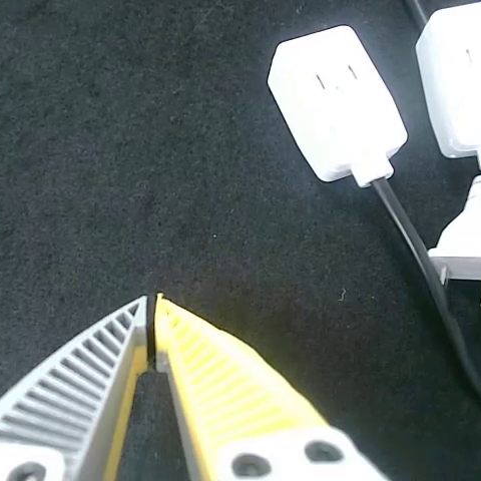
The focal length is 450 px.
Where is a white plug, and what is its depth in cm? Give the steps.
Position in the image: (336, 102)
Endpoints: (304, 37), (372, 180)
Apparent size = sqrt((372 - 304)**2 + (180 - 37)**2) = 158 px
Actual size ~ 5.4 cm
Depth = focal length * actual size / apparent size = 450 * 5.4 / 158 = 15.4 cm
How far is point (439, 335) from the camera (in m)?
0.151
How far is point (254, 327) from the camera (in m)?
0.152
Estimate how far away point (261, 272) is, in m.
0.157
